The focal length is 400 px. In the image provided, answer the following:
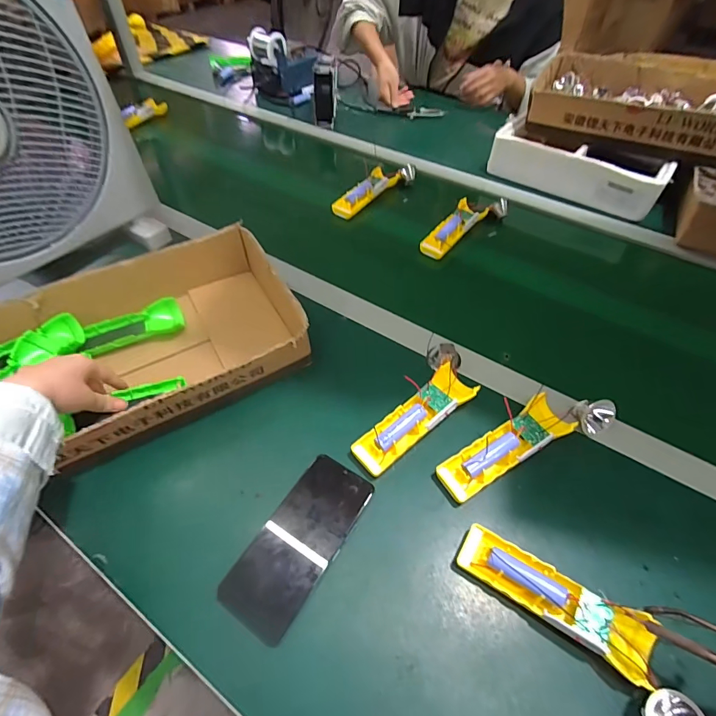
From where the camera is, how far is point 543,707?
0.317 meters

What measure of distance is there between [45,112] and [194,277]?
0.873ft

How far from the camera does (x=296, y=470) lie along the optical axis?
0.433 m

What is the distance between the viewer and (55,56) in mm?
493

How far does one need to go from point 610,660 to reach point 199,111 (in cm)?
166.5

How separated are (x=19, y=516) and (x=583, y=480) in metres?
0.498

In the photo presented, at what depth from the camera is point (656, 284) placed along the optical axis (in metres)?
0.789

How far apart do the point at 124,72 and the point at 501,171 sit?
1.156m

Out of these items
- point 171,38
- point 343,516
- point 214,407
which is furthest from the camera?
point 171,38

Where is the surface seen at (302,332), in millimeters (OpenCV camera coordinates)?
(-64, -30, 464)

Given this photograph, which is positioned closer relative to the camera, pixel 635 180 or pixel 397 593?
pixel 397 593

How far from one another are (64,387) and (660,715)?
1.847 feet

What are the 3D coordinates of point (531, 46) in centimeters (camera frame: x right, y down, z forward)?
(48.0, -86.2, 111.3)

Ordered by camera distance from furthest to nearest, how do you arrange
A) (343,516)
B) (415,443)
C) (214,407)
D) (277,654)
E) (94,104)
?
(94,104), (214,407), (415,443), (343,516), (277,654)

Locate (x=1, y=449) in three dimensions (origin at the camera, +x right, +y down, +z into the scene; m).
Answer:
(-0.257, 0.066, 0.290)

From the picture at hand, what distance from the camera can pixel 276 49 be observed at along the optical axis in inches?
40.46

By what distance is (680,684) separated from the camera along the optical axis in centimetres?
32.6

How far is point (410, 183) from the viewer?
0.823 m

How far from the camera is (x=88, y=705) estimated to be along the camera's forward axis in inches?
34.56

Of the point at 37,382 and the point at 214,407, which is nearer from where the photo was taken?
the point at 37,382

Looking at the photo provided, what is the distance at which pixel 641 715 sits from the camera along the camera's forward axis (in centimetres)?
30.9

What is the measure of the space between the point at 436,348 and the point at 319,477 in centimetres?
21.7

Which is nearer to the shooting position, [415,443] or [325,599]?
[325,599]
